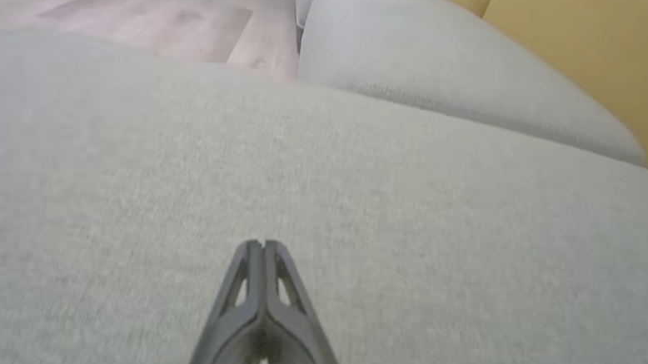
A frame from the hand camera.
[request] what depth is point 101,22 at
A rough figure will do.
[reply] ~60 inches.
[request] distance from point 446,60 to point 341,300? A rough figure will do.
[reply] ~25 inches.
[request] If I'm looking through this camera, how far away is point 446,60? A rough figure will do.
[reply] ~29 inches.
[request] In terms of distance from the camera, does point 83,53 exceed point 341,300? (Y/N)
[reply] Y.
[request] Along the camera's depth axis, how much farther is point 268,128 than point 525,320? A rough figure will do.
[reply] ~4 inches.
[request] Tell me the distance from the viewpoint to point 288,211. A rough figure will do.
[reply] ~9 inches.
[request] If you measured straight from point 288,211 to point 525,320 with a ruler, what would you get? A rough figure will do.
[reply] ~5 inches.
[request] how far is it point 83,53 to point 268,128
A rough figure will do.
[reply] ~8 inches.
